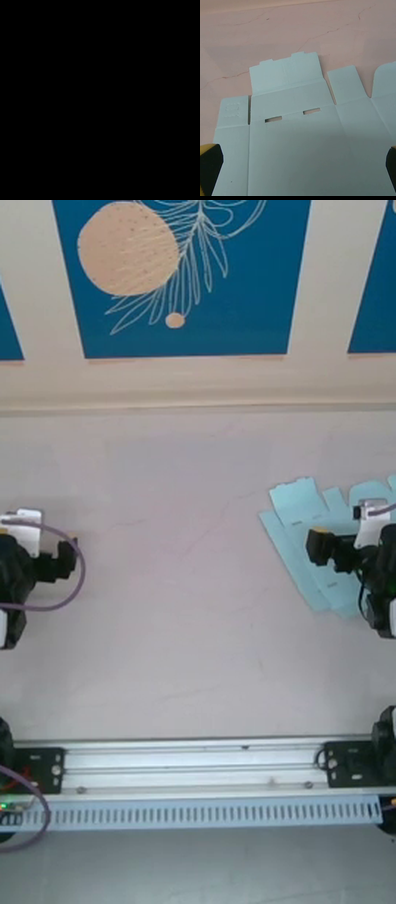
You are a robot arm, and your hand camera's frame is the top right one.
how far is the hand from the paper box @ (x=306, y=136) at the finger tips
Spell it out. eight centimetres
